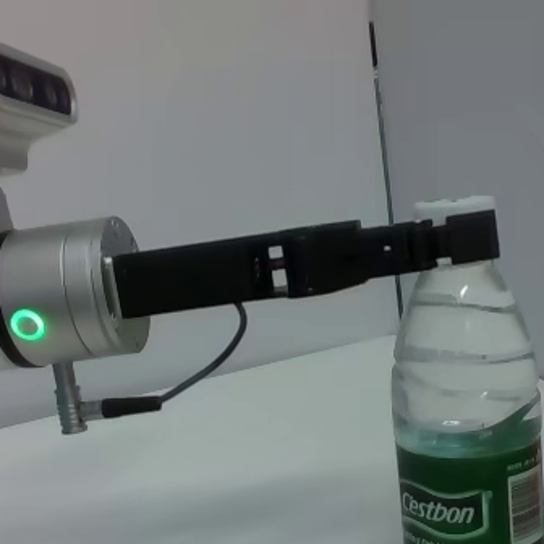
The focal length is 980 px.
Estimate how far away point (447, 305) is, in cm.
38.0
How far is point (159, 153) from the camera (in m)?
0.803
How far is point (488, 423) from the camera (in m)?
0.380
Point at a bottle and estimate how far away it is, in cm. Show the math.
Position in the image: (467, 400)
Endpoints: (397, 458), (540, 448)
Apparent span = √((540 − 397)² + (458 − 448)²) = 143 px
Physical span ≈ 5.7 cm
Depth = focal length × physical span / apparent span = 980 × 5.7 / 143 = 39.1 cm
